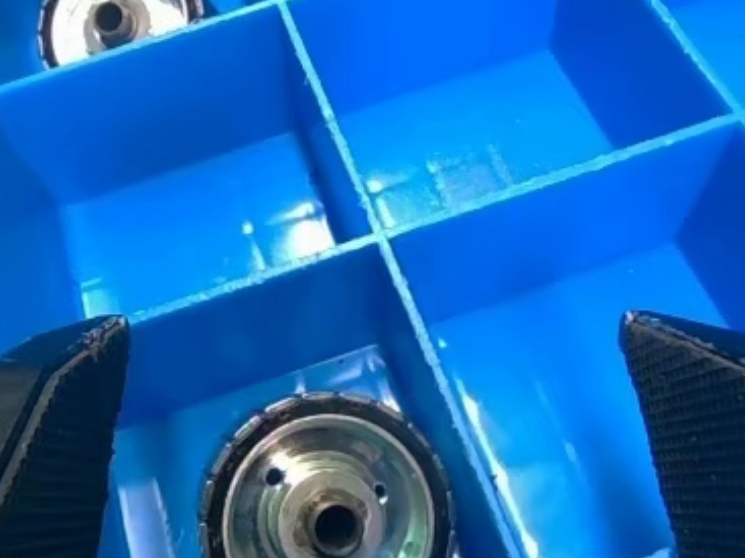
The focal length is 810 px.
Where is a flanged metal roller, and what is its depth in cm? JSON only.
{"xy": [327, 538], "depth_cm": 11.0}
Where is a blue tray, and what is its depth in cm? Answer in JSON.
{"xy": [504, 96], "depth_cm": 16.3}
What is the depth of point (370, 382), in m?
0.14
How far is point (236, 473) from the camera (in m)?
0.11
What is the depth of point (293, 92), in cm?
15.0
